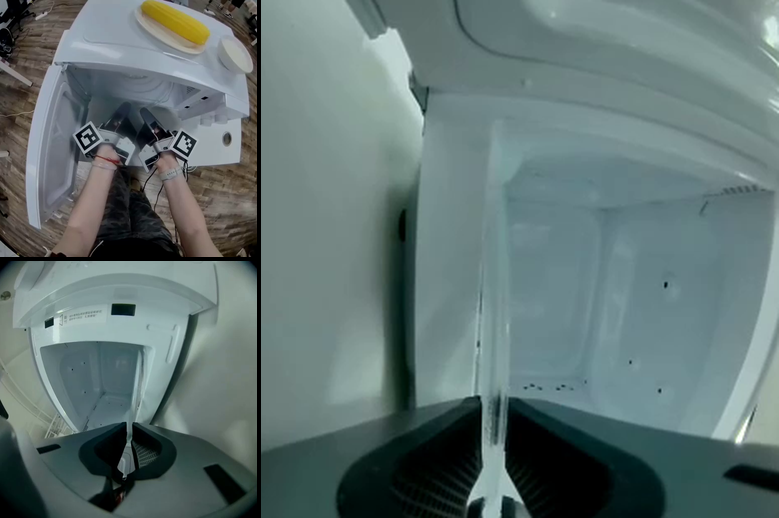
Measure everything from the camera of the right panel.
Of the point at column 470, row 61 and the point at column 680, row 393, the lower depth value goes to the point at column 470, row 61.
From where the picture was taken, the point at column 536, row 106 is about 9.3 cm away.
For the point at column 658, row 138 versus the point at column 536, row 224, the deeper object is the point at column 536, row 224.
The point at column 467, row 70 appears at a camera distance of 7.4 cm.
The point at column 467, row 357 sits 10.3 cm from the camera.
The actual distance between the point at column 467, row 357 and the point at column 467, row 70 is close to 11.2 cm.
